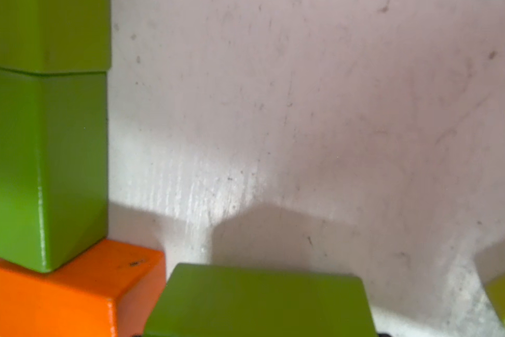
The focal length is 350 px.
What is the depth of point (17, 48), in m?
0.10
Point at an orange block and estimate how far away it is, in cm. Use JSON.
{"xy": [73, 312], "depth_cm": 11.8}
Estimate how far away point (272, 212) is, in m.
0.12
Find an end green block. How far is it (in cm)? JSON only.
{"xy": [38, 118], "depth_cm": 10.7}
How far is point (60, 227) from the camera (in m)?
0.12
